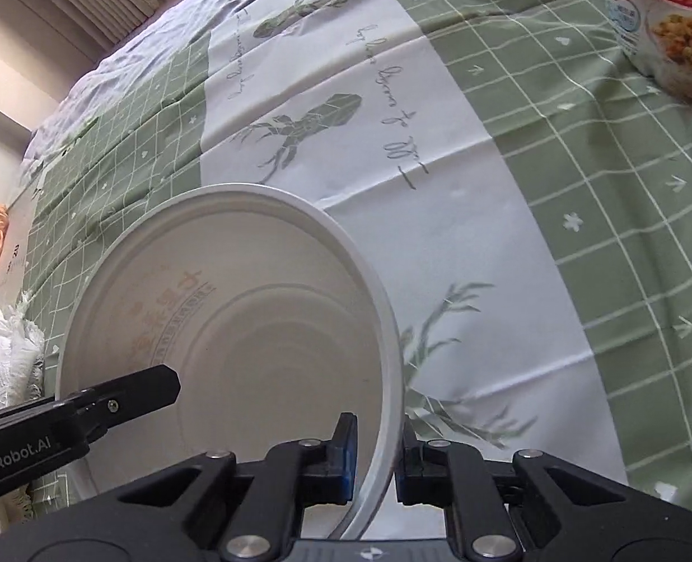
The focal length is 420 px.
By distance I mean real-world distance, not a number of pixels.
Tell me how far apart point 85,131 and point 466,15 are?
0.837m

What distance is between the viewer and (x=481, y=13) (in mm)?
386

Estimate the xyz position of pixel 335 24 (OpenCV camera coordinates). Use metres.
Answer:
(-0.020, -0.347, 0.488)

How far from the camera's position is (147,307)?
15.9cm

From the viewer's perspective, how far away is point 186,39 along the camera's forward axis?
725 millimetres

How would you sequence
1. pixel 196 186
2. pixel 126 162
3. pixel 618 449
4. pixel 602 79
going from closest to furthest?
1. pixel 618 449
2. pixel 602 79
3. pixel 196 186
4. pixel 126 162

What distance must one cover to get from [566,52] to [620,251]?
8.76 inches

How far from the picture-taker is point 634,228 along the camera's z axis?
241 mm

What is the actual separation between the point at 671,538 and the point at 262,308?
155 mm

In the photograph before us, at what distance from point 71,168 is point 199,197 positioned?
0.824 metres

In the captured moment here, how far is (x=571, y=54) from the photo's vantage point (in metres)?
0.319

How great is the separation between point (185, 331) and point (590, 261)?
25.0cm

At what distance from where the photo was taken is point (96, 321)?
145mm

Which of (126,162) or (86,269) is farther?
(126,162)

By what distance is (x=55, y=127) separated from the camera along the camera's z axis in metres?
1.015

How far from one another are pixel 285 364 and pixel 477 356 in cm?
14.6

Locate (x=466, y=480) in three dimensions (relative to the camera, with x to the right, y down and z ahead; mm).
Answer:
(24, 40, 76)

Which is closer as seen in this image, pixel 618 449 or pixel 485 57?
pixel 618 449

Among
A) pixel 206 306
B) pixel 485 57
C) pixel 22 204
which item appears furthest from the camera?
pixel 22 204

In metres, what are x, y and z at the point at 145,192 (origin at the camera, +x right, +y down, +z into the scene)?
(-0.277, -0.128, 0.525)

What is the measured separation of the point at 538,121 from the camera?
0.304m

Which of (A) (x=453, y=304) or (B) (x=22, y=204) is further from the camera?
(B) (x=22, y=204)

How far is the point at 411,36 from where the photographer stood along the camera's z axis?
0.413 meters
